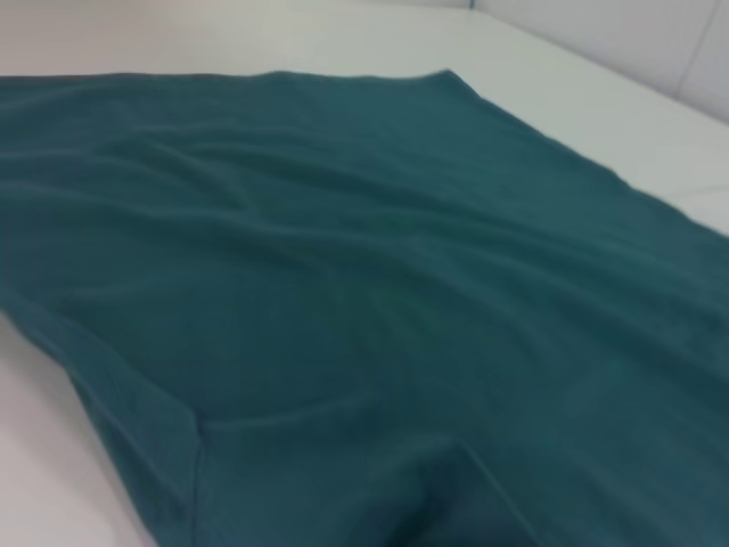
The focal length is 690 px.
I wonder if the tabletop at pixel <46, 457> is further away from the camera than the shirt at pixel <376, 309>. No.
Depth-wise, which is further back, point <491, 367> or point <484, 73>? point <484, 73>
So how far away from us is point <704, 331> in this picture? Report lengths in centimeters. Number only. 40.6
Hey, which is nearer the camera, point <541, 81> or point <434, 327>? point <434, 327>
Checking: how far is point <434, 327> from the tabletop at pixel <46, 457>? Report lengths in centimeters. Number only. 19.1
